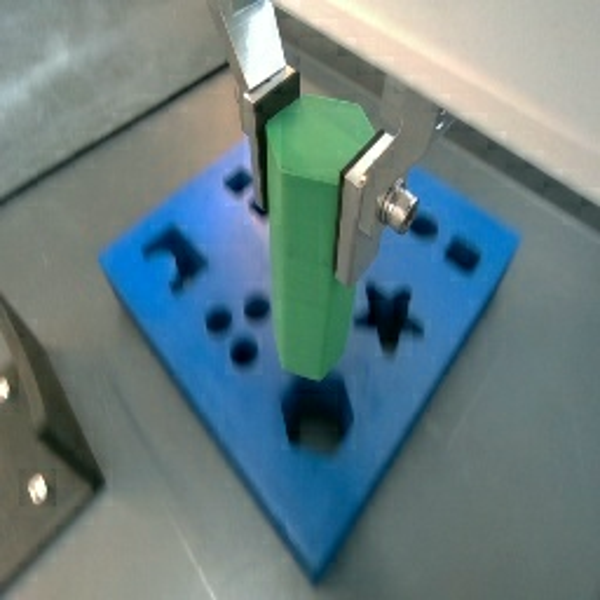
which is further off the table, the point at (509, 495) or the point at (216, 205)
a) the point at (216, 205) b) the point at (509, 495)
a) the point at (216, 205)

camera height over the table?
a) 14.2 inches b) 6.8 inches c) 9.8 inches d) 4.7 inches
c) 9.8 inches

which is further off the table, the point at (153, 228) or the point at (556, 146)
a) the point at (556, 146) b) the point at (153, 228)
a) the point at (556, 146)

